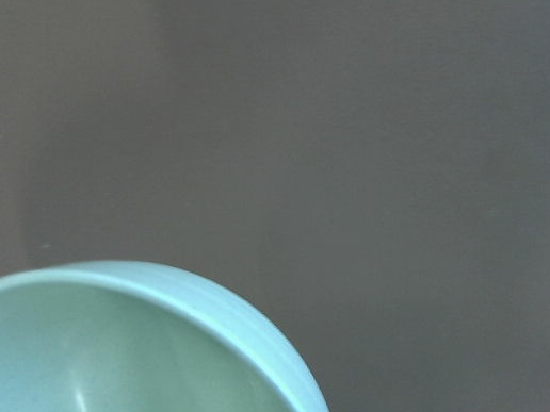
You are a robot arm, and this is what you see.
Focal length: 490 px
By my estimate, the surface at column 41, row 240 is 24.1 cm from the camera.
The estimated depth of the surface at column 293, row 392 from the camera is 15.5 cm.
The surface at column 41, row 240 and the surface at column 293, row 392 sit about 15.2 cm from each other.
The surface at column 183, row 267 appears at a camera distance of 22.5 cm.
Relative to the camera, the surface at column 213, row 132 sits at a depth of 20.9 cm.
The surface at column 32, row 18 appears at a camera distance of 21.8 cm.
